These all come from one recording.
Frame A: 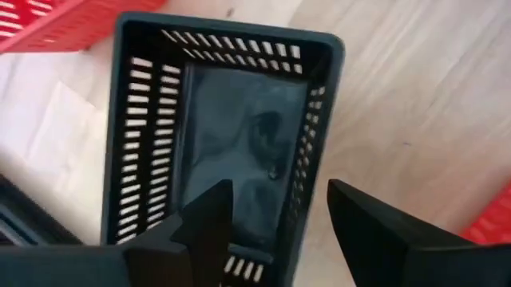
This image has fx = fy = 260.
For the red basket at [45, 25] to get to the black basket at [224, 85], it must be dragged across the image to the right.
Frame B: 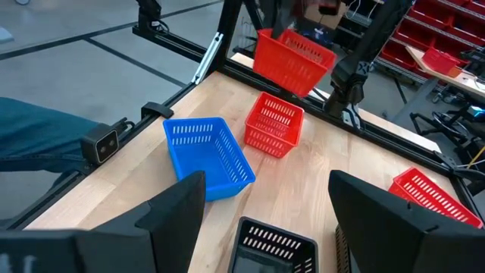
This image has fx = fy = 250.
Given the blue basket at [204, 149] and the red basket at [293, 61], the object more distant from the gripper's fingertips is the blue basket.
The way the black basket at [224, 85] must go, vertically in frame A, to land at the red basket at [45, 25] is up.
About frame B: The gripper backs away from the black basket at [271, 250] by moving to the left.
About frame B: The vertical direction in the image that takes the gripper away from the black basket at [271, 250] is up.
